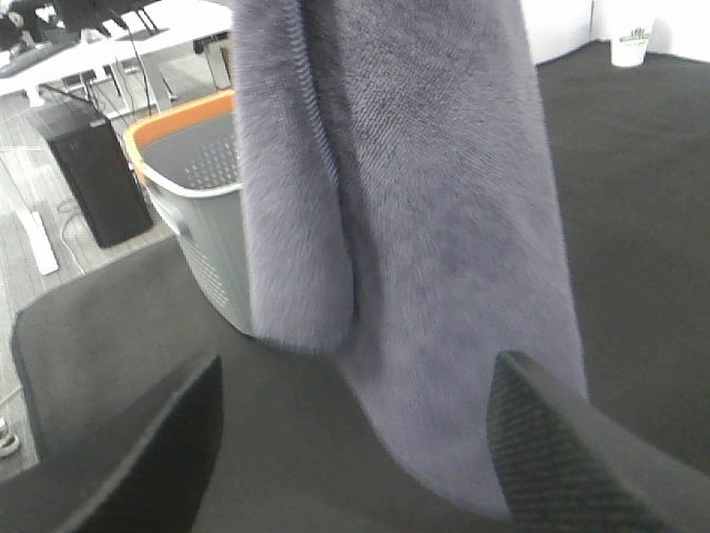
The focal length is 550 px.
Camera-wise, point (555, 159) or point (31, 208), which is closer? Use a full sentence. When point (555, 159) and point (31, 208) are compared by distance to the camera, the closer is point (555, 159).
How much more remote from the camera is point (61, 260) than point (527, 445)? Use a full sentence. Subtracting the depth of point (527, 445) from that of point (61, 260) gives 1999 mm.
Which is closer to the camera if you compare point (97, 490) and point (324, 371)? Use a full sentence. Comparing point (97, 490) with point (324, 371), the nearer to the camera is point (97, 490).
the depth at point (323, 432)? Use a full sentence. The distance from the camera to point (323, 432) is 494 mm.
